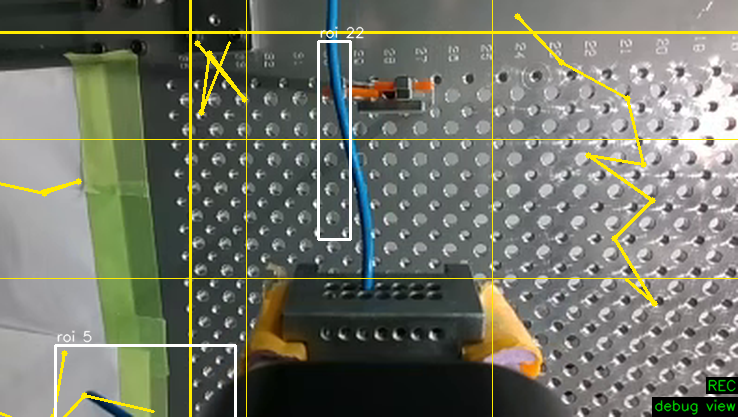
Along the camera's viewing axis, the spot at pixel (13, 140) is forty-two centimetres out.
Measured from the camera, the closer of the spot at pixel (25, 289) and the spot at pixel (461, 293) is the spot at pixel (461, 293).
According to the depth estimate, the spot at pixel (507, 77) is thirty-five centimetres from the camera.
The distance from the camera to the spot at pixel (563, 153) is thirty-five centimetres.
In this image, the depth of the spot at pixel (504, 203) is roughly thirty-six centimetres.
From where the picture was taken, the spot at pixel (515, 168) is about thirty-six centimetres away.
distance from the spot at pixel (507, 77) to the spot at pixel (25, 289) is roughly thirty-nine centimetres
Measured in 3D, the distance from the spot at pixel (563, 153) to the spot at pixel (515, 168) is three centimetres.
